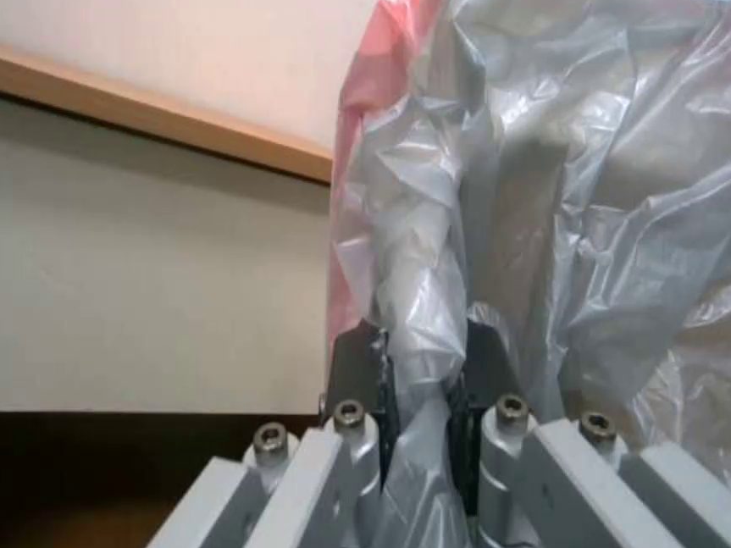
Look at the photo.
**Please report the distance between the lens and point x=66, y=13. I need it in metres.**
approximately 0.468 metres

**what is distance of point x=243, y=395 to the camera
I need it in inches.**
approximately 11.3 inches

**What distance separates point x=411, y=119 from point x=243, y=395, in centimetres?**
approximately 21.1 centimetres

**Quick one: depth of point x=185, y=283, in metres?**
approximately 0.268 metres

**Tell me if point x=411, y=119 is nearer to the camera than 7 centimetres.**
no

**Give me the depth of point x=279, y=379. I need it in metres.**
approximately 0.302 metres

